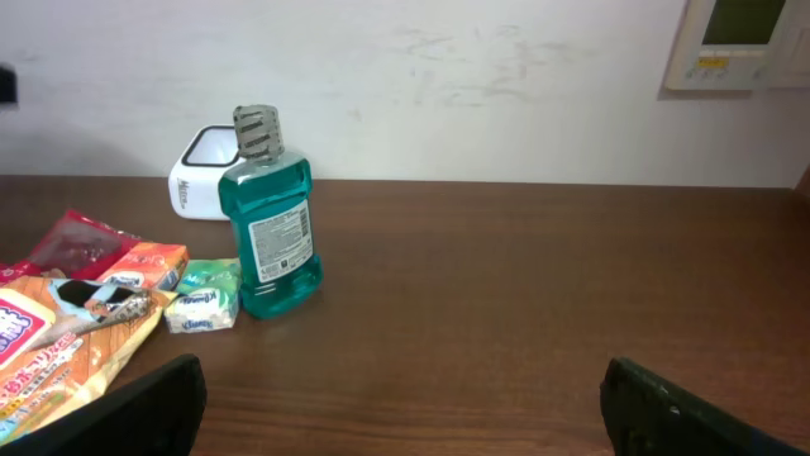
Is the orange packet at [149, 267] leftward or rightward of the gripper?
Left
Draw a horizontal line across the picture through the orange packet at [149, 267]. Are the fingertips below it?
Yes
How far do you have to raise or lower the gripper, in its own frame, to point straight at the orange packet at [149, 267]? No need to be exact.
12 cm down
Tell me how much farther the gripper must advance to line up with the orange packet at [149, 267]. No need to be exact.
Approximately 25 cm
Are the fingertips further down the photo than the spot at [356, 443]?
No
